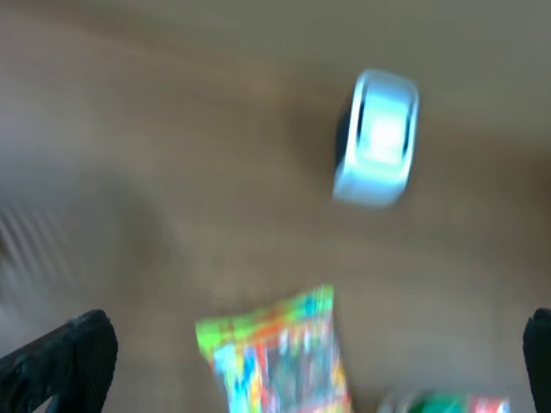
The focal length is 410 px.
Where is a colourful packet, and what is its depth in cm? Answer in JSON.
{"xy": [269, 349], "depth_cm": 39.2}
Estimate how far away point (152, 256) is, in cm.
41.6
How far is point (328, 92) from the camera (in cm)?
59.4
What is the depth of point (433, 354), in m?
0.475
